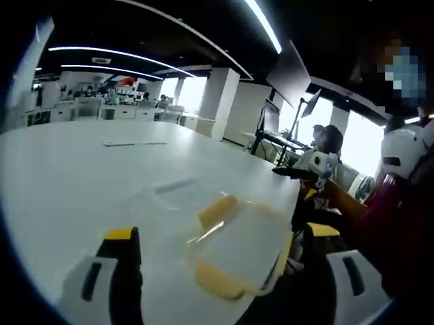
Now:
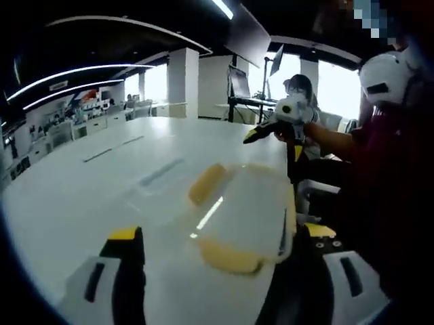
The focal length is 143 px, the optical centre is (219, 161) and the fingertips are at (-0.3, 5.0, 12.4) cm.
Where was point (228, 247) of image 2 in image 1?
[219, 272]
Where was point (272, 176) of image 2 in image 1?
[277, 220]
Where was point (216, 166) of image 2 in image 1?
[231, 198]
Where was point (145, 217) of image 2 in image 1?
[150, 223]
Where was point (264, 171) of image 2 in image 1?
[270, 213]
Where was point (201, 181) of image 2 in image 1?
[214, 207]
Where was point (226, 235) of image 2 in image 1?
[221, 261]
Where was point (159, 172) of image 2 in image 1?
[174, 185]
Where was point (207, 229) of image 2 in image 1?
[206, 252]
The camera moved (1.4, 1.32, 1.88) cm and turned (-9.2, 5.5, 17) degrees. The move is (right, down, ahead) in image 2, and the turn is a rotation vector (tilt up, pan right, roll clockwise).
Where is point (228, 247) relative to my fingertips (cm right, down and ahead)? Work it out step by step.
Match in image 1: (219, 272)
Lens distortion: too large to triangulate
Estimated depth ≈ 14.9 cm
Right of the camera ≈ 1.1 cm
Down from the camera ≈ 10.3 cm
Offset = (right, down, depth) - fingertips = (1.1, 10.3, 14.9) - (-0.3, 5.0, 12.4) = (1.4, 5.3, 2.5) cm
Between the fingers? no
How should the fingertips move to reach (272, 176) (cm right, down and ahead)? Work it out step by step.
Match in image 1: (277, 220)
Lens distortion: too large to triangulate
Estimated depth ≈ 29.7 cm
Right of the camera ≈ 11.8 cm
Down from the camera ≈ 3.2 cm
Offset = (right, down, depth) - fingertips = (11.8, 3.2, 29.7) - (-0.3, 5.0, 12.4) = (12.1, -1.8, 17.3) cm
Between the fingers? no
